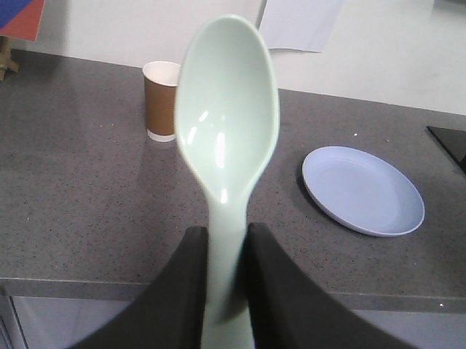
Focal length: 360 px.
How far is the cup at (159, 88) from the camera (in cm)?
67.4
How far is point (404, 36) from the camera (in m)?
0.903
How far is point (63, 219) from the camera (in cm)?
51.6
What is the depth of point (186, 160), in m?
0.126
